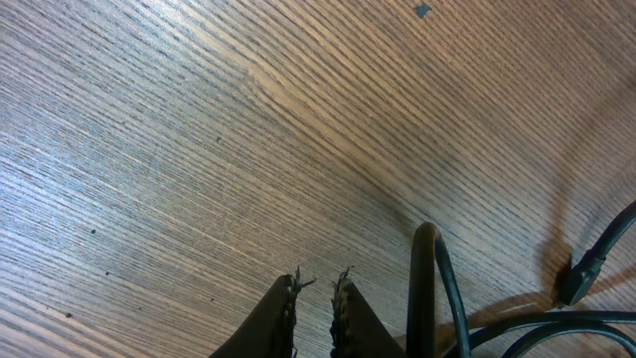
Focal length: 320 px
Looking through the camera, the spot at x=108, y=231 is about 130mm away.
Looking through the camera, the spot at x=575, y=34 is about 131mm away.
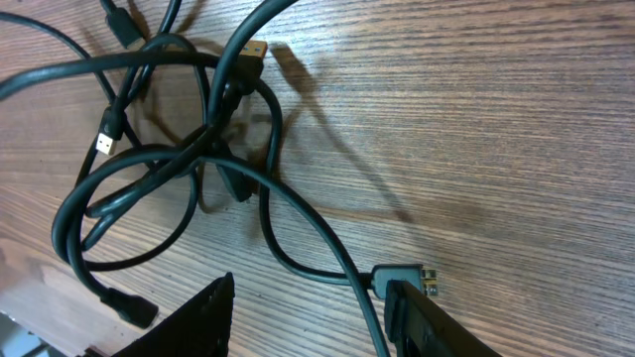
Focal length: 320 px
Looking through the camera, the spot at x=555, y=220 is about 132mm away.
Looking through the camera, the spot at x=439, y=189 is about 150mm away.
